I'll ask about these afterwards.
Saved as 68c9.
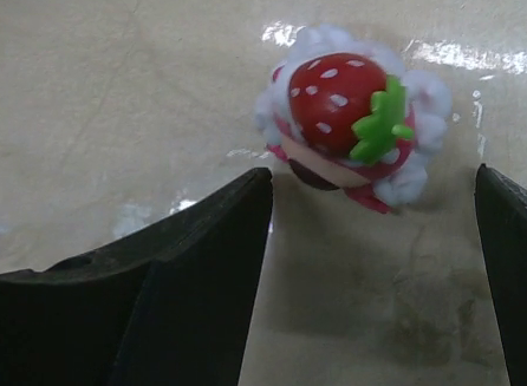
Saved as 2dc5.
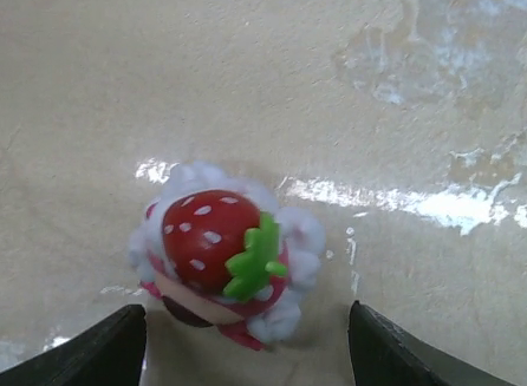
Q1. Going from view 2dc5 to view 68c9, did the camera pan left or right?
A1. left

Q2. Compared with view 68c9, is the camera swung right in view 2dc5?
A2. yes

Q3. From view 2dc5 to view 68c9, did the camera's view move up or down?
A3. down

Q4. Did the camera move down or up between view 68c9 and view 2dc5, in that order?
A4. up

